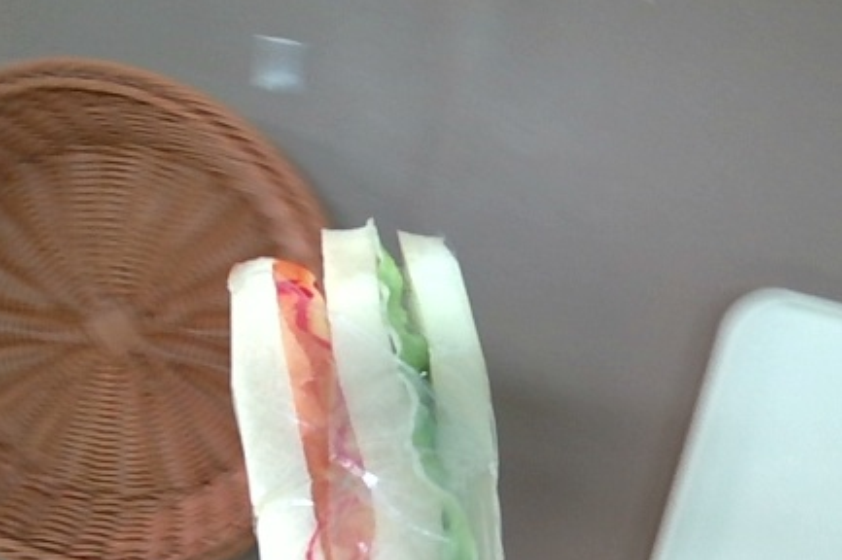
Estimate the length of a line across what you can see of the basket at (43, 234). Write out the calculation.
Actual size ≈ 28.7 cm
Edge pixels: (3, 557), (119, 67)
Size in the image = √((119 − 3)² + (557 − 67)²) = 504 px
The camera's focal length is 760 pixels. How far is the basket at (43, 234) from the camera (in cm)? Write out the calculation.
Depth = focal length × actual size ÷ size in the image = 760 × 28.7 ÷ 504 = 43.3 cm
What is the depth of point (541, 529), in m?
0.495
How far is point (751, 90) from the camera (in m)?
0.447
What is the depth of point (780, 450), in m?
0.483
